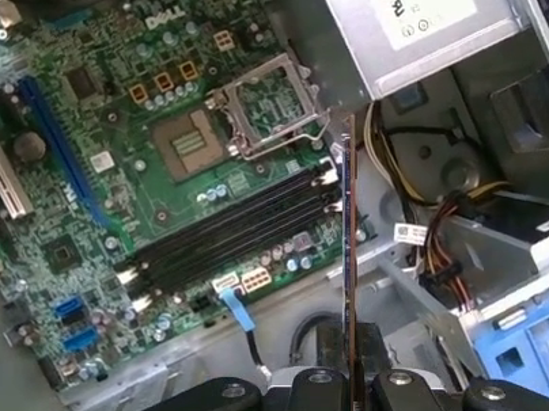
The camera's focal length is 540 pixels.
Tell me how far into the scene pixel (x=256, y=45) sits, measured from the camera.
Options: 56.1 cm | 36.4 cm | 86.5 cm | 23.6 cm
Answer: 36.4 cm
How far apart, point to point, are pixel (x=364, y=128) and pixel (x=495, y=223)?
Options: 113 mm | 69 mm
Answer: 113 mm
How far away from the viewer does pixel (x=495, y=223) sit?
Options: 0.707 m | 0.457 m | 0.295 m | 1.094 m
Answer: 0.295 m
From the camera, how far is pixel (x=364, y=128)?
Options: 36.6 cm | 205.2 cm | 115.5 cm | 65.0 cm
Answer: 36.6 cm
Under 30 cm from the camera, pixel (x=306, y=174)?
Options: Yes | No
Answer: No
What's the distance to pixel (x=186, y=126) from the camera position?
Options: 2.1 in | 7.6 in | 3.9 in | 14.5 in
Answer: 14.5 in
